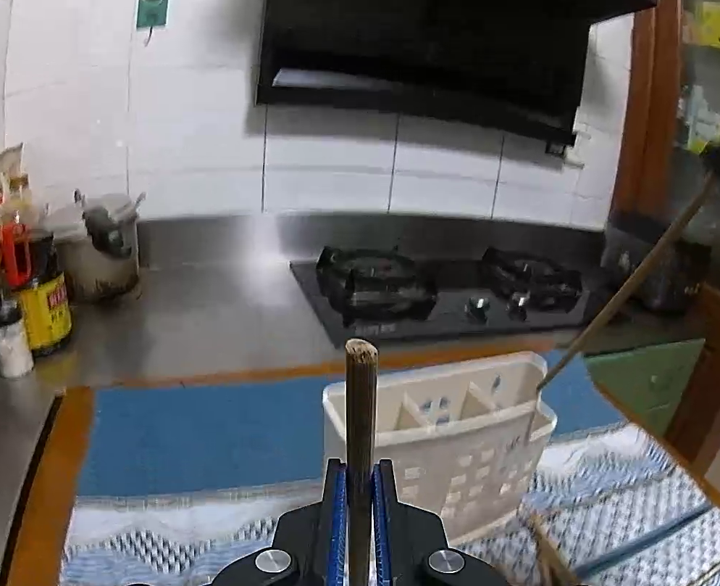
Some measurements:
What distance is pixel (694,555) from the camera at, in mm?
I'd estimate 300 millimeters.
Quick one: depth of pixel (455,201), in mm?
The camera is 1219 millimeters from pixel (455,201).
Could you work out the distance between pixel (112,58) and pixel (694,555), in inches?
About 51.6 inches apart.
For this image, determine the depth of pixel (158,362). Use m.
Depth: 0.615 meters.
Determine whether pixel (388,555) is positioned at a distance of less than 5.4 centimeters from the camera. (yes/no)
no
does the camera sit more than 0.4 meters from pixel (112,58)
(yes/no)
yes
